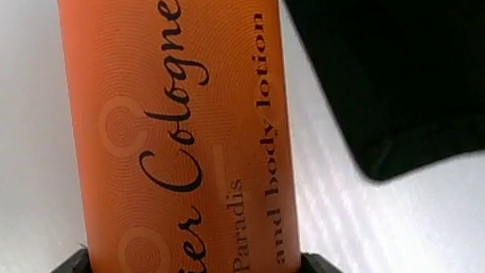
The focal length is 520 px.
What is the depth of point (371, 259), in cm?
17.6
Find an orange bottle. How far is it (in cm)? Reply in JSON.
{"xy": [181, 169], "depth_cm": 10.9}
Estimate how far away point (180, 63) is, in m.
0.108
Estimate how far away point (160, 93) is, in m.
0.108
